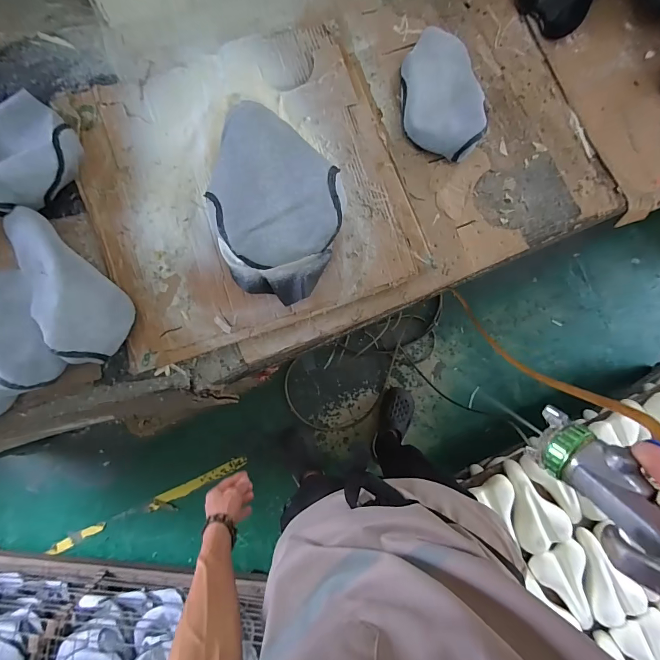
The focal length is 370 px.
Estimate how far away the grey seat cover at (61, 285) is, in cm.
63.8
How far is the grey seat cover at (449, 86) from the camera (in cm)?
74.6
